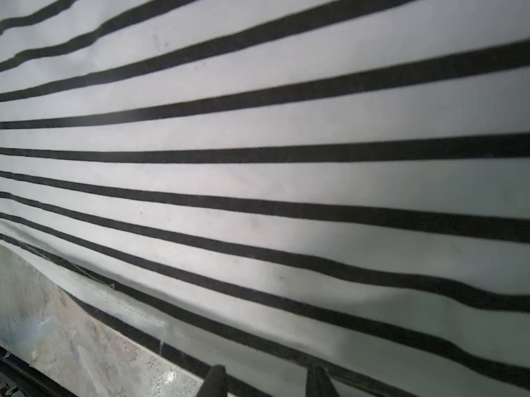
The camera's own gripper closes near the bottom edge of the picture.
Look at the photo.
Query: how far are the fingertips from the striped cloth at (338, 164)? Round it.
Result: Around 7 cm.
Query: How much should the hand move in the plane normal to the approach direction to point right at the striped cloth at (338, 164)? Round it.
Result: 2 cm right and 6 cm up.
